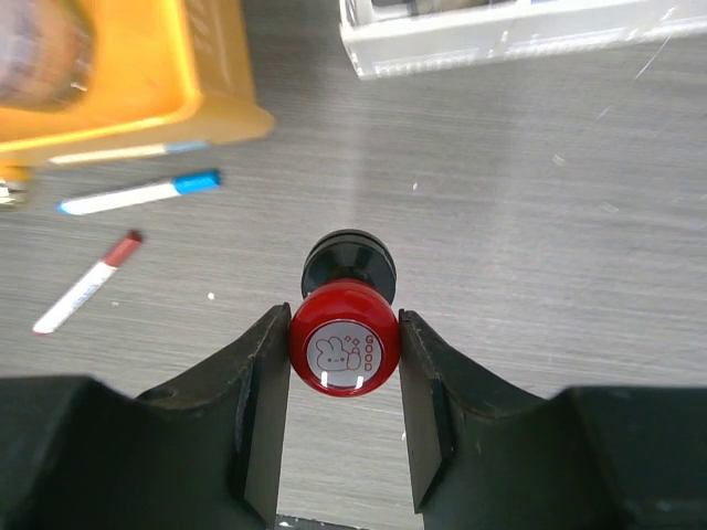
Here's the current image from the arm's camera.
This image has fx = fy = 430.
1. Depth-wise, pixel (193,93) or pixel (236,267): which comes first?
pixel (193,93)
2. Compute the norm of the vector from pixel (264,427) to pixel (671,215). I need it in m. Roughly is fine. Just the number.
0.31
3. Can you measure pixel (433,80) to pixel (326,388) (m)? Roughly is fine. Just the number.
0.23
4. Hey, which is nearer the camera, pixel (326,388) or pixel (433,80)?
pixel (326,388)
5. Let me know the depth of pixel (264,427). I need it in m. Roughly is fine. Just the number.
0.09
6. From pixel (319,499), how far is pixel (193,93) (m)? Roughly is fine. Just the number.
0.34
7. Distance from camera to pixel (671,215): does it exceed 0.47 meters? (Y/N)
N
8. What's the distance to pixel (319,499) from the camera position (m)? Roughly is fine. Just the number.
0.36
